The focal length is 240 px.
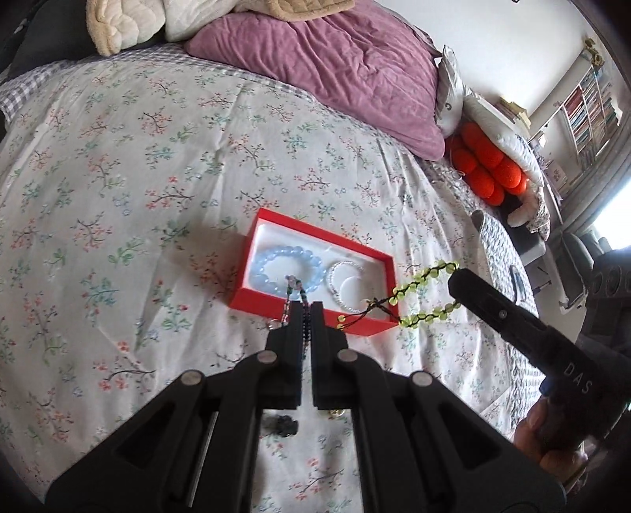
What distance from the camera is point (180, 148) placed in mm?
289

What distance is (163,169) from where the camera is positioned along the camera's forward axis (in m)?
0.261

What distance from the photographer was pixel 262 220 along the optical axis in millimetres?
255

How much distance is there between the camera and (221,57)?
42.1cm

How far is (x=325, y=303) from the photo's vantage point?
0.819 ft

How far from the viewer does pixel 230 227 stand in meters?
0.280

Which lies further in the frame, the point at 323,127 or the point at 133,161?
the point at 323,127

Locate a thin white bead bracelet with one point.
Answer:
(347, 284)

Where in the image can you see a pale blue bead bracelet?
(290, 268)

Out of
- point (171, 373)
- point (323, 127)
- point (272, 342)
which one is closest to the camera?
point (272, 342)

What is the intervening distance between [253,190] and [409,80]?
65.0 centimetres

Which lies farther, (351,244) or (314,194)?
(314,194)

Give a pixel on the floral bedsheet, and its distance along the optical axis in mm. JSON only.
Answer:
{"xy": [118, 197], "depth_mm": 220}

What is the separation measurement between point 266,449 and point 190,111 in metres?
0.448

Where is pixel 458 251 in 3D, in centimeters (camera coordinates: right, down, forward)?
(36.0, 0.8, 48.6)

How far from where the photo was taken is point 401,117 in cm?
59.5

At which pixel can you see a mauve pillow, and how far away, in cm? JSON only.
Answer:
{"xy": [355, 66], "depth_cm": 50.3}

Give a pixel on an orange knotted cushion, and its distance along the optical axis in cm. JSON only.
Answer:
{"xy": [489, 166], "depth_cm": 68.0}

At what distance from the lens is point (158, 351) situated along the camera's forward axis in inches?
6.87

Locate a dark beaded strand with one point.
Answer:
(294, 294)

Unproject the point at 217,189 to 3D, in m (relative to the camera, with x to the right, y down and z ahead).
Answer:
(-0.110, -0.074, 0.285)

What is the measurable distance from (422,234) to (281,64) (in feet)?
1.654

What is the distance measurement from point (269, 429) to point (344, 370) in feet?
0.589
